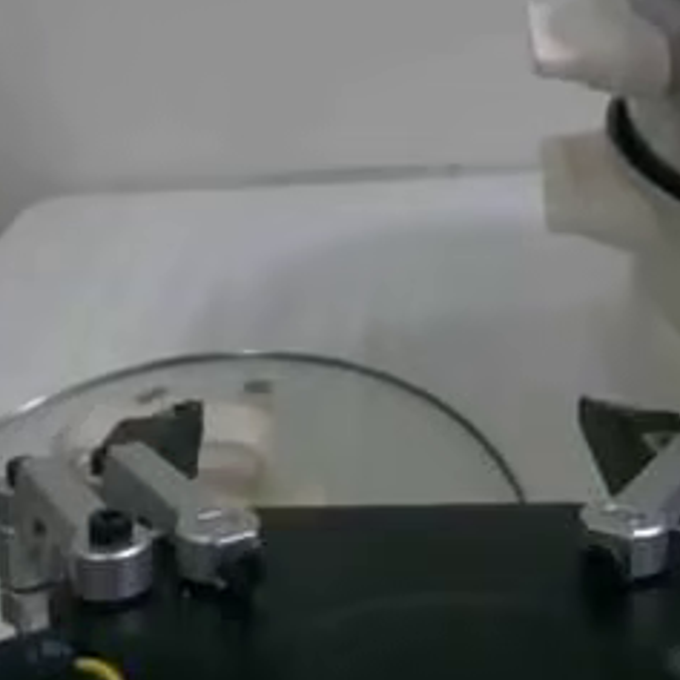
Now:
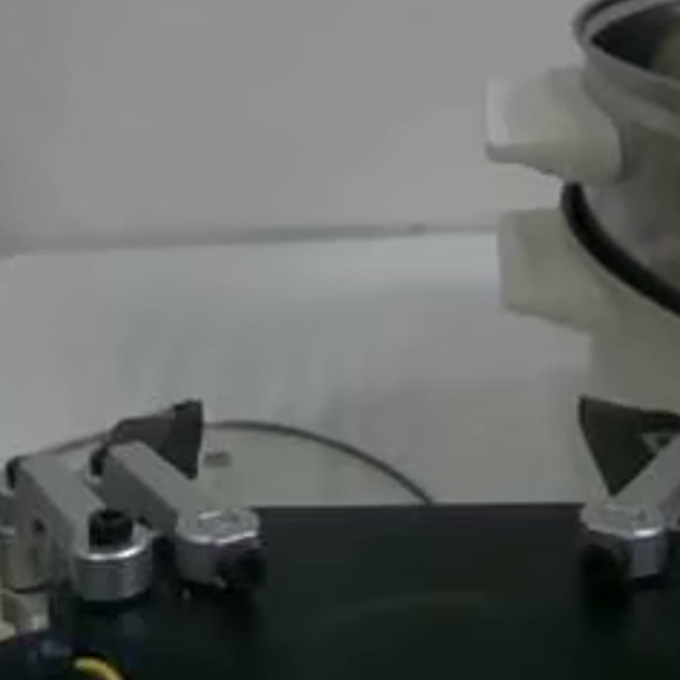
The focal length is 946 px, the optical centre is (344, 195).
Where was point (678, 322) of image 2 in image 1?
out of view
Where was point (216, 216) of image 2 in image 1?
[250, 157]
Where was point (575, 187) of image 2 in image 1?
[621, 108]
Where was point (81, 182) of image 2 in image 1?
[116, 123]
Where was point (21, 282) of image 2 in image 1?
[58, 222]
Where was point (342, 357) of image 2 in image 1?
[379, 291]
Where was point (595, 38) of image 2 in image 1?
out of view
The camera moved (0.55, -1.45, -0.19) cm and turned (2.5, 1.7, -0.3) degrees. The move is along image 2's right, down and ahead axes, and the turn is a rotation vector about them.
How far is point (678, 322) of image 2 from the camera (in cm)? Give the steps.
Same point in image 1: out of view, so can't triangulate
Depth by eye ≈ 29.5 cm
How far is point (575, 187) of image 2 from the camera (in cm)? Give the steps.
Same point in image 1: (621, 108)
Lens distortion: small
Without the rotation = (621, 108) rotated by (-2.5, -1.7, 0.3) degrees = (590, 151)
Parallax in y = 151 - 187 = -36 px
Pixels from centre = 151 - 195 = -44 px
Depth = (focal length · move down - pixels from centre · move ahead) / parallax = (946 · (-1.45) - (-44) · (-0.19)) / (-36) = (-1371.7 - 8.36) / (-36) = -1380.06 / (-36) = 38.3 cm
